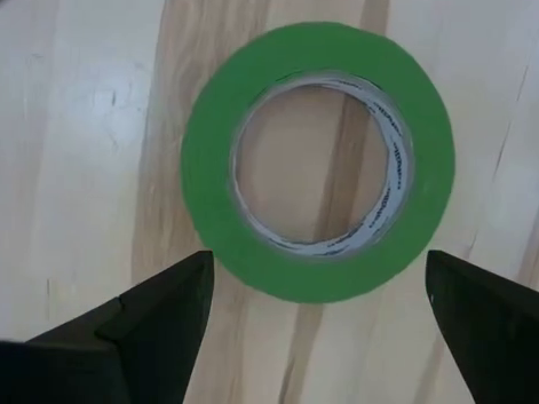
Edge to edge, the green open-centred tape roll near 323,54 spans 5 inches.
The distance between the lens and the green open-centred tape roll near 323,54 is 6 inches.
